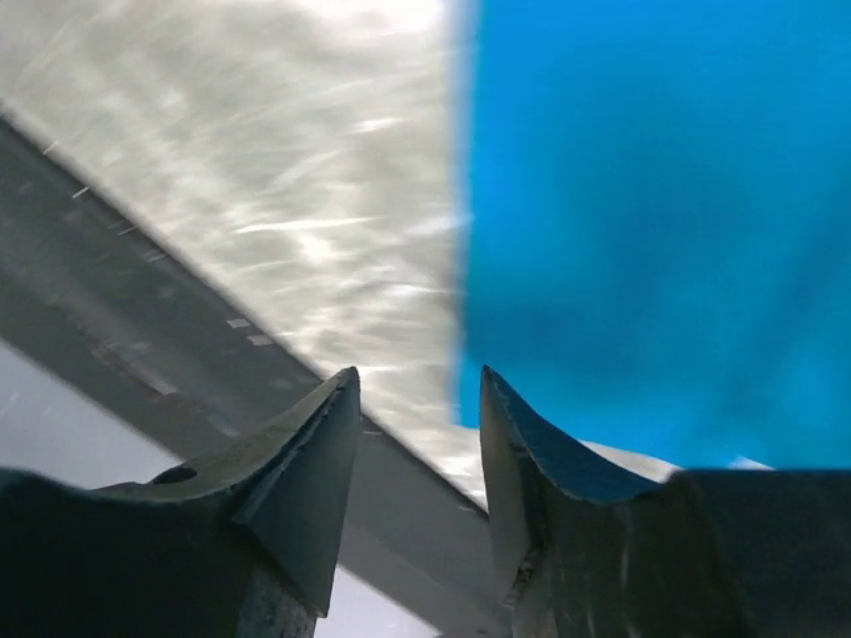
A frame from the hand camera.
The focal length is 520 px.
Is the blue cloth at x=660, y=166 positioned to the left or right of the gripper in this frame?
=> right
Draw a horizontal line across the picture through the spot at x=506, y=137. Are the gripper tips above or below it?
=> below
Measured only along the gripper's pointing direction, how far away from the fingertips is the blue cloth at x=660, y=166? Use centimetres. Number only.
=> 3.9
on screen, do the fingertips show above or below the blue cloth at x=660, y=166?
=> below
